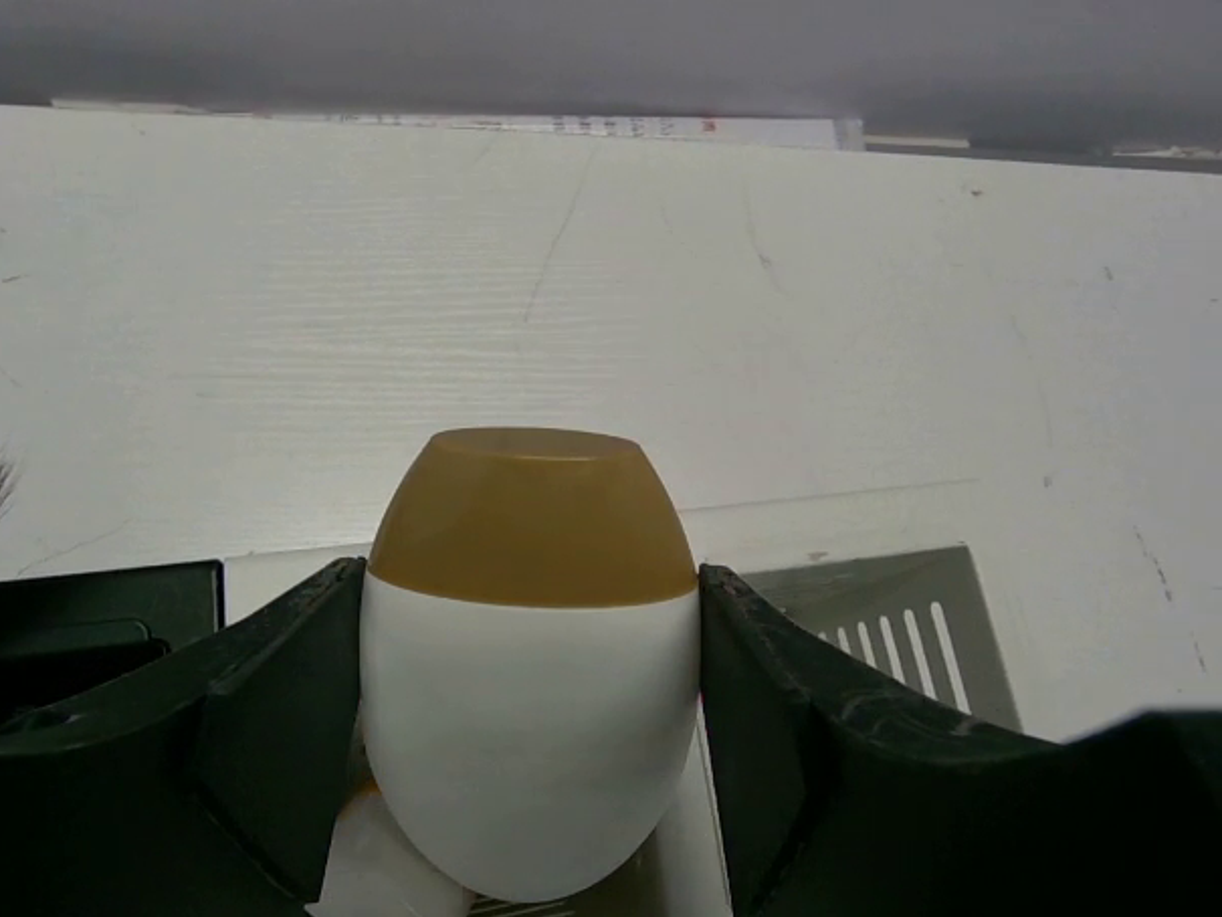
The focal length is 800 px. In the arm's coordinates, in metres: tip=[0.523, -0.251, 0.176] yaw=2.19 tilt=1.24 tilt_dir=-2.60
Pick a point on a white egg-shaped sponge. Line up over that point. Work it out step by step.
White egg-shaped sponge: pixel (532, 687)
Where the gripper would land: (532, 581)
Gap right in the picture ≈ -0.003 m
Gap up in the picture ≈ -0.022 m
Picture right, in the arm's axes = (cos(yaw), sin(yaw)) = (cos(2.19), sin(2.19)) = (-0.580, 0.814)
Picture up, in the arm's axes = (-sin(yaw), cos(yaw)) = (-0.814, -0.580)
Move = gap right × picture right + gap up × picture up = -0.003 × (-0.580, 0.814) + (-0.022) × (-0.814, -0.580) = (0.020, 0.010) m
Target = tip + move = (0.523, -0.251) + (0.020, 0.010) = (0.543, -0.241) m
Distance to move = √(0.020² + 0.010²) = 0.022 m
Already lined up (within 0.02 m)? 0.022 ≥ 0.02, so no
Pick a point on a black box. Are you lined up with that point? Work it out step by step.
Black box: pixel (51, 631)
Where the gripper would land: (532, 581)
Gap right in the picture ≈ -0.091 m
Gap up in the picture ≈ -0.007 m
Picture right, in the arm's axes = (cos(yaw), sin(yaw)) = (cos(2.19), sin(2.19)) = (-0.580, 0.814)
Picture up, in the arm's axes = (-sin(yaw), cos(yaw)) = (-0.814, -0.580)
Move = gap right × picture right + gap up × picture up = -0.091 × (-0.580, 0.814) + (-0.007) × (-0.814, -0.580) = (0.058, -0.070) m
Target = tip + move = (0.523, -0.251) + (0.058, -0.070) = (0.581, -0.321) m
Distance to move = √(0.058² + (-0.070)²) = 0.091 m
Lined up (within 0.02 m)? 0.091 ≥ 0.02, so no
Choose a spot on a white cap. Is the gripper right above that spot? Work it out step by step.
White cap: pixel (384, 905)
Where the gripper would land: (532, 581)
Gap right in the picture ≈ -0.023 m
Gap up in the picture ≈ -0.056 m
Picture right, in the arm's axes = (cos(yaw), sin(yaw)) = (cos(2.19), sin(2.19)) = (-0.580, 0.814)
Picture up, in the arm's axes = (-sin(yaw), cos(yaw)) = (-0.814, -0.580)
Move = gap right × picture right + gap up × picture up = -0.023 × (-0.580, 0.814) + (-0.056) × (-0.814, -0.580) = (0.059, 0.014) m
Target = tip + move = (0.523, -0.251) + (0.059, 0.014) = (0.582, -0.237) m
Distance to move = √(0.059² + 0.014²) = 0.061 m
Lined up (within 0.02 m)? 0.061 ≥ 0.02, so no
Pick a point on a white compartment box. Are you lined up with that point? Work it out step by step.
White compartment box: pixel (909, 617)
Where the gripper would land: (532, 581)
Gap right in the picture ≈ 0.116 m
Gap up in the picture ≈ 0.007 m (as if seen from straight overhead; perspective puts the point's pixel below the landing spot)
Picture right, in the arm's axes = (cos(yaw), sin(yaw)) = (cos(2.19), sin(2.19)) = (-0.580, 0.814)
Picture up, in the arm's axes = (-sin(yaw), cos(yaw)) = (-0.814, -0.580)
Move = gap right × picture right + gap up × picture up = 0.116 × (-0.580, 0.814) + 0.007 × (-0.814, -0.580) = (-0.073, 0.090) m
Target = tip + move = (0.523, -0.251) + (-0.073, 0.090) = (0.450, -0.161) m
Distance to move = √((-0.073)² + 0.090²) = 0.116 m
Lined up (within 0.02 m)? 0.116 ≥ 0.02, so no
